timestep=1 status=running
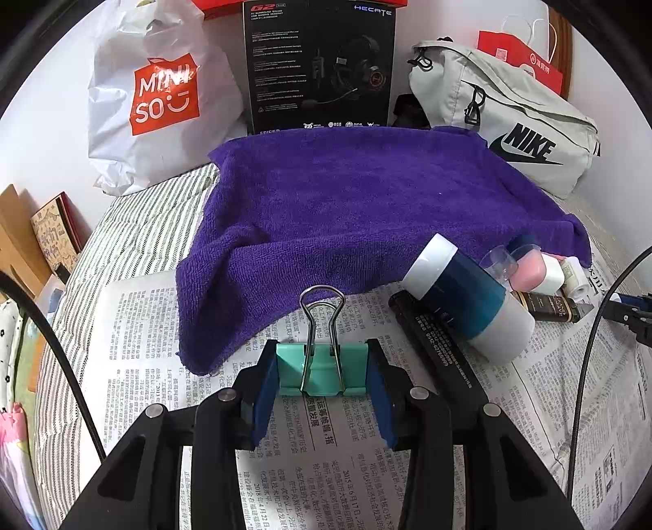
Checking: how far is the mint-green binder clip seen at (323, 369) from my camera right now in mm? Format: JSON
{"answer_mm": 107}
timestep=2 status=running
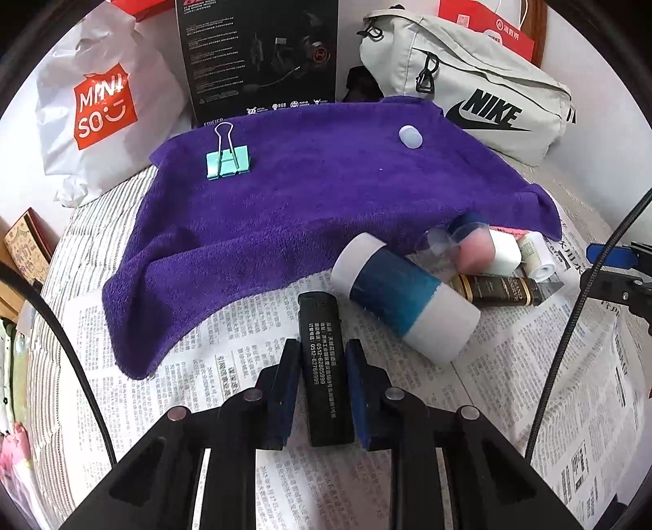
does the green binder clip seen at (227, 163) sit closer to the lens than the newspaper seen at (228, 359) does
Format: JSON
{"answer": false}
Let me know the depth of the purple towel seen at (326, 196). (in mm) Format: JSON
{"answer_mm": 189}
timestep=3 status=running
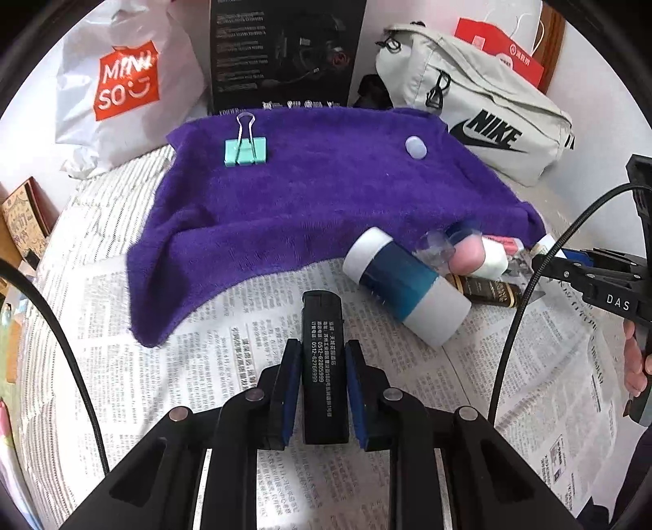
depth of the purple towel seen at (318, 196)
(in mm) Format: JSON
{"answer_mm": 201}
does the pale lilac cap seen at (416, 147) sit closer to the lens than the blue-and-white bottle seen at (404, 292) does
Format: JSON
{"answer": false}
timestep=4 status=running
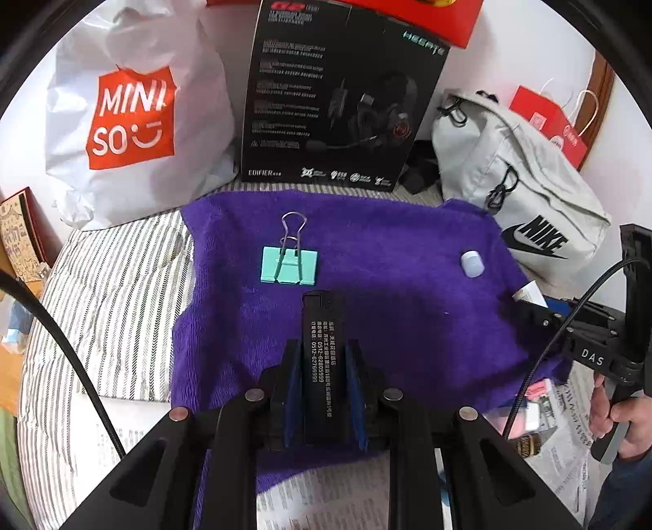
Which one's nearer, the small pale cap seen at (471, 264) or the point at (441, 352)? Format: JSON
{"answer": "point at (441, 352)"}
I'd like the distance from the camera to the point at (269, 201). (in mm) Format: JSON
{"answer_mm": 211}
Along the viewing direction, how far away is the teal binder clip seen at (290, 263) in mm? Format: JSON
{"answer_mm": 189}
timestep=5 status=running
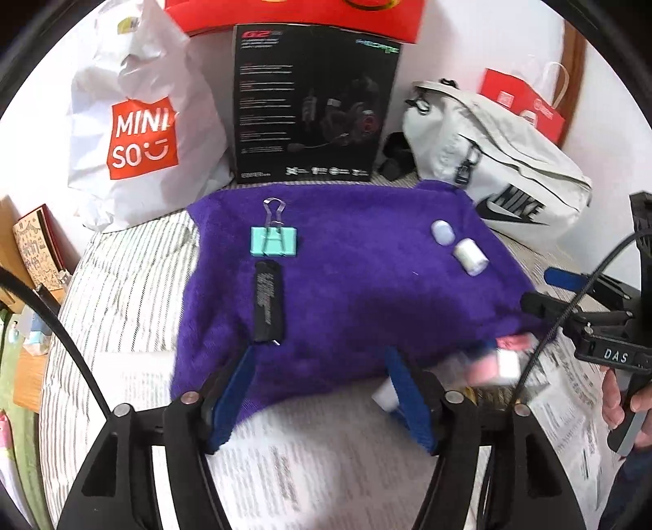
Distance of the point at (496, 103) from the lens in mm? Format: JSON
{"answer_mm": 245}
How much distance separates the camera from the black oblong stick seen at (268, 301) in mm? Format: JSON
{"answer_mm": 191}
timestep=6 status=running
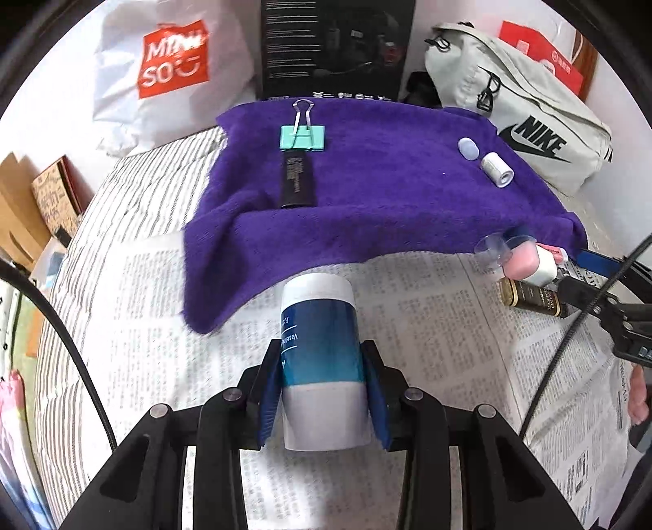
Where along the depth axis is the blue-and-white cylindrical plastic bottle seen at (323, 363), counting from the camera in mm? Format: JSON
{"answer_mm": 90}
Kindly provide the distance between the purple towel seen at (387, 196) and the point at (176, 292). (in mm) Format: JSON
{"answer_mm": 169}
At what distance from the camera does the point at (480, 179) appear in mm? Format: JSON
{"answer_mm": 218}
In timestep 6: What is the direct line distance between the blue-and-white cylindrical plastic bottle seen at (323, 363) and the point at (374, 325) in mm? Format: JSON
{"answer_mm": 55}
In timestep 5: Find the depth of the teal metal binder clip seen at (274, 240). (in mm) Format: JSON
{"answer_mm": 234}
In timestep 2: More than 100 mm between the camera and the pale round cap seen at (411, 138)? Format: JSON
{"answer": true}
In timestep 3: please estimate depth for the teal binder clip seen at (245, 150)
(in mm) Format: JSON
{"answer_mm": 215}
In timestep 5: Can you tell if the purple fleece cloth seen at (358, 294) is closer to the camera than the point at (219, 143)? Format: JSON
{"answer": true}
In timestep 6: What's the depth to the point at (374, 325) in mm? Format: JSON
{"answer_mm": 136}
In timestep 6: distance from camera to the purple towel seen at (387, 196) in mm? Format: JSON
{"answer_mm": 186}
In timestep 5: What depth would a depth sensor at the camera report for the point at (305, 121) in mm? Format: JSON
{"answer_mm": 277}
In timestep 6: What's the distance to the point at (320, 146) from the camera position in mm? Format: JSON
{"answer_mm": 214}
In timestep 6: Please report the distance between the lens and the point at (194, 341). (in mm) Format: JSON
{"answer_mm": 124}
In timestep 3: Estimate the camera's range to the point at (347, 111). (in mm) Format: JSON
{"answer_mm": 261}
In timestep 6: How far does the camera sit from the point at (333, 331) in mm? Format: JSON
{"answer_mm": 98}
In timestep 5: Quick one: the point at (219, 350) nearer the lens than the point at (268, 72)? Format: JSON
{"answer": true}
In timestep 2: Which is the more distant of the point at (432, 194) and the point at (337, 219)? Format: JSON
{"answer": "point at (432, 194)"}
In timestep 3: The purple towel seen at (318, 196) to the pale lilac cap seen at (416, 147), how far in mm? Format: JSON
{"answer_mm": 157}
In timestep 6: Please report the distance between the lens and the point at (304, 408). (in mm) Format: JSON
{"answer_mm": 81}
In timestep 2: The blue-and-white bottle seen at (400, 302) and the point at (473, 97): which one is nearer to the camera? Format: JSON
{"answer": "blue-and-white bottle seen at (400, 302)"}
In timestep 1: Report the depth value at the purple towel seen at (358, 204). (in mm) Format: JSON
{"answer_mm": 203}
